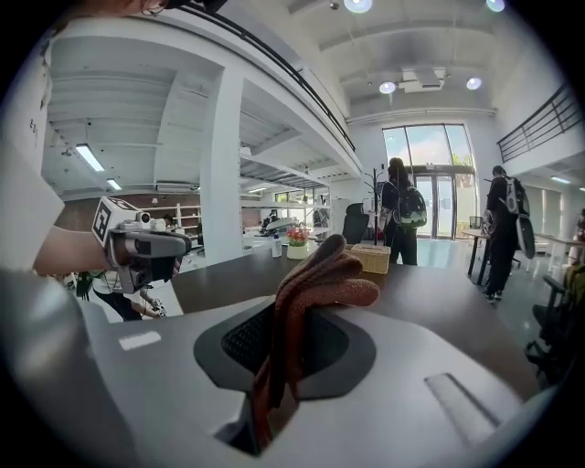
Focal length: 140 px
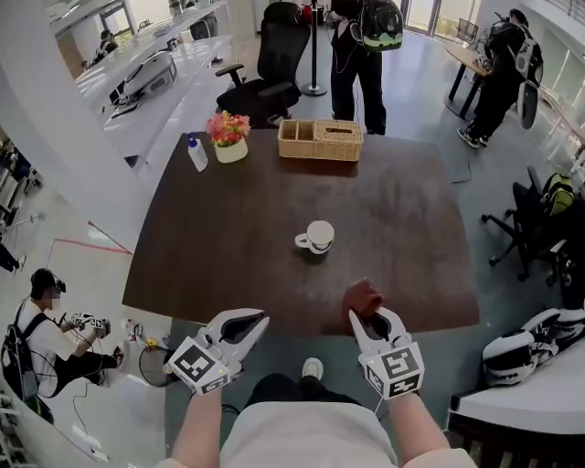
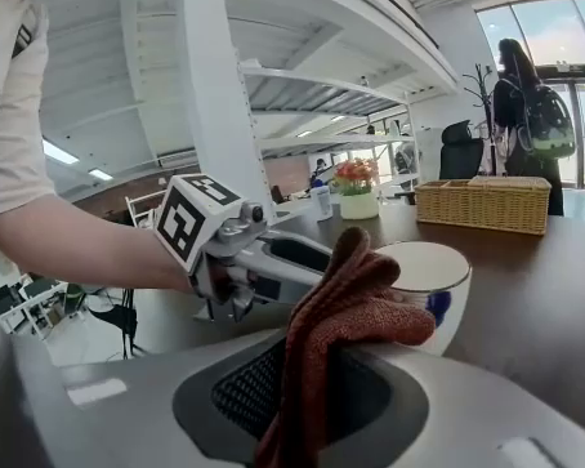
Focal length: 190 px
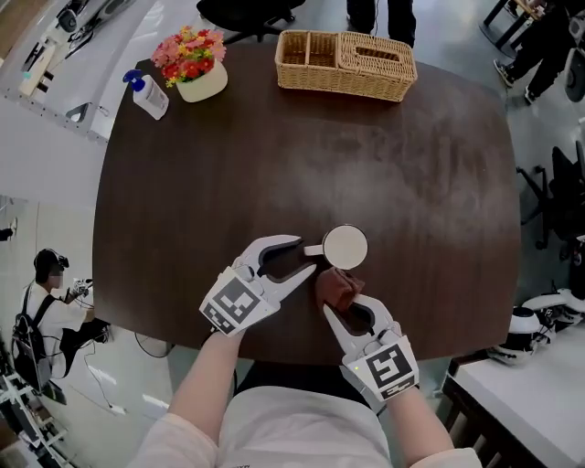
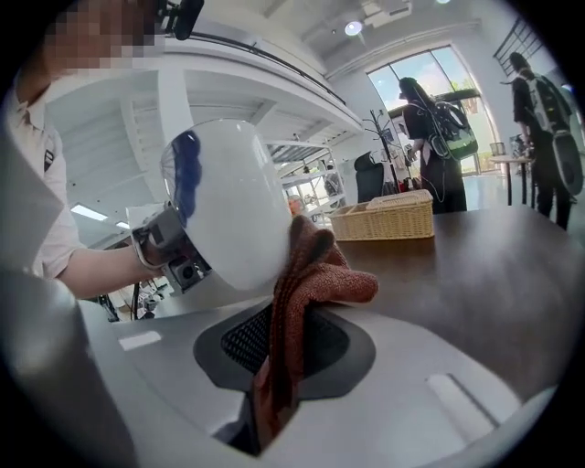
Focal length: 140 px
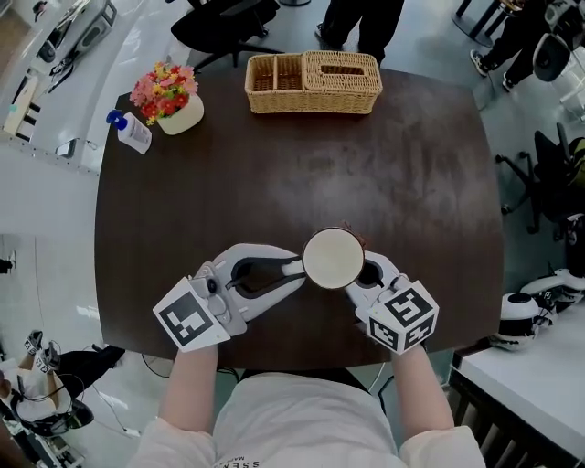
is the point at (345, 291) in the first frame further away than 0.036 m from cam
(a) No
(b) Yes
(b)
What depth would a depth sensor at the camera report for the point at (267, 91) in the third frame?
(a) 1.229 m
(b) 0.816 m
(a)
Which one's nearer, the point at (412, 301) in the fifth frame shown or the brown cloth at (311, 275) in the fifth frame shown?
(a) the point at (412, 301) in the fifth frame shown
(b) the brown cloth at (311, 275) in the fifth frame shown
(b)
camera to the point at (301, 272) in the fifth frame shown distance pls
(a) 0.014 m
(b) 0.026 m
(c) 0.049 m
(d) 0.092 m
(d)
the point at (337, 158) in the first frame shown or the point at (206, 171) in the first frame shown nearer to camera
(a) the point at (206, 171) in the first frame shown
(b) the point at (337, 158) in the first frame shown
(a)
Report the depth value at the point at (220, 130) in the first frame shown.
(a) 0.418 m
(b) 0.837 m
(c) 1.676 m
(b)
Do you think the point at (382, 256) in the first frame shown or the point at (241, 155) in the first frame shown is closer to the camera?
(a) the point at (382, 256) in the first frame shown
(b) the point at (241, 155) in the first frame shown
(a)
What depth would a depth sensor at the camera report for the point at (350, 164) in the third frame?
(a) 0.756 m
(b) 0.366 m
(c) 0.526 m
(c)
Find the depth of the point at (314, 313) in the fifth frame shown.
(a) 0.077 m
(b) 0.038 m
(a)
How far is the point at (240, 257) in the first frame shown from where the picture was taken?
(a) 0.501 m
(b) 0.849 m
(b)
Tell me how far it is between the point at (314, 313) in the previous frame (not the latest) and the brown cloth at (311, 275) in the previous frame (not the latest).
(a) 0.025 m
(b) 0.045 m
(a)
